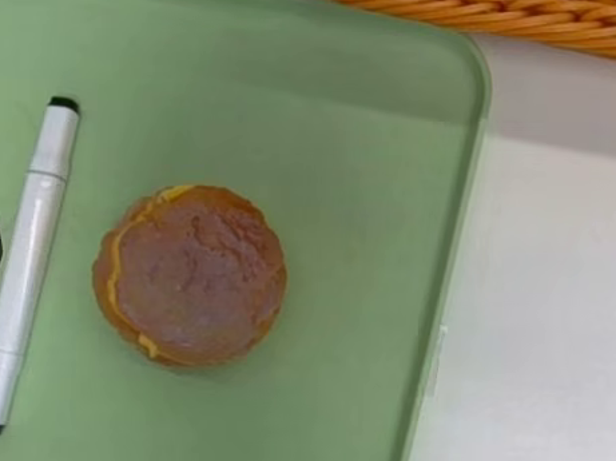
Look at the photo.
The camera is 0.370 m above the tabletop.
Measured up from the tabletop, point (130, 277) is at 0.055 m.
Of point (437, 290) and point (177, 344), point (437, 290) is lower.
